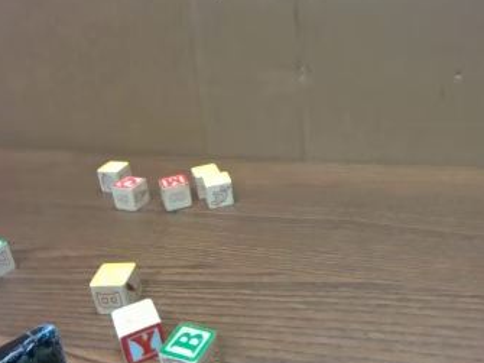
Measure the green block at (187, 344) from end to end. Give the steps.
True size ≈ 2.6 cm
Opposite edges: (182, 361), (194, 325)
Size in pixels = sqrt((194 - 182)^2 + (361 - 325)^2) = 38 px
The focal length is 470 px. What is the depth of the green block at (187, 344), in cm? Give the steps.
Distance from the camera = focal length * true size / size in pixels = 470 * 2.6 / 38 = 32.2 cm
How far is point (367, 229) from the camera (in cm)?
48.3
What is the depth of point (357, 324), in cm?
36.1
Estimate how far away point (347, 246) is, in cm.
45.8
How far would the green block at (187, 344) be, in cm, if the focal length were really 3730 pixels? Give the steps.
Distance from the camera = focal length * true size / size in pixels = 3730 * 2.6 / 38 = 255.2 cm
